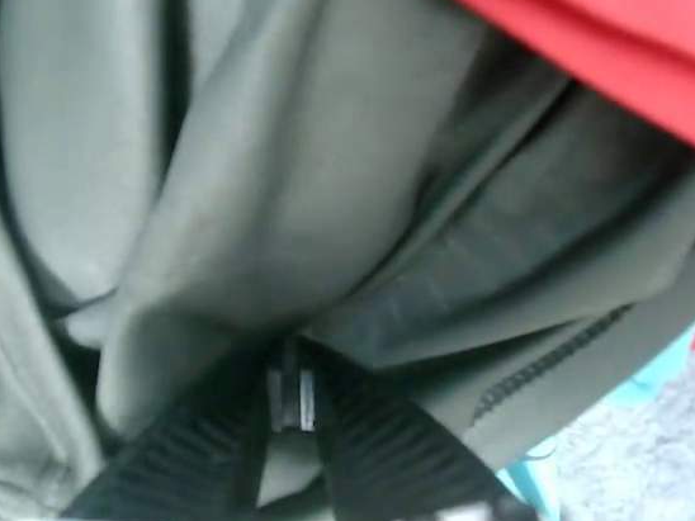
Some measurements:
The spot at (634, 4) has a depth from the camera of 6.5 centimeters.
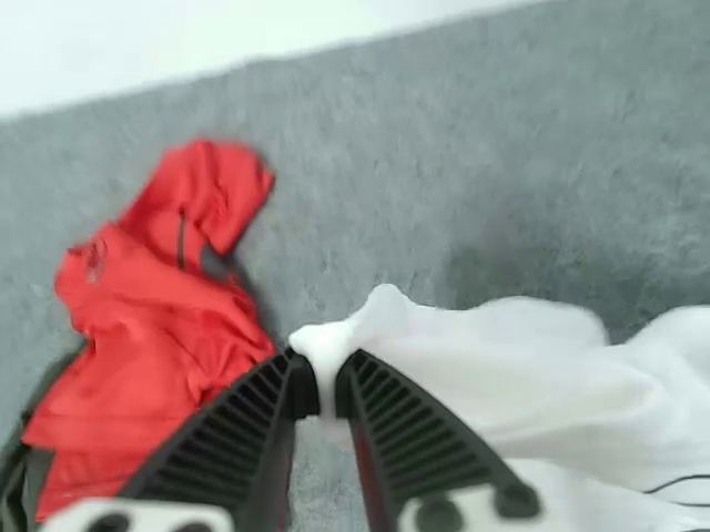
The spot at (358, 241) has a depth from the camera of 37.3 centimeters.
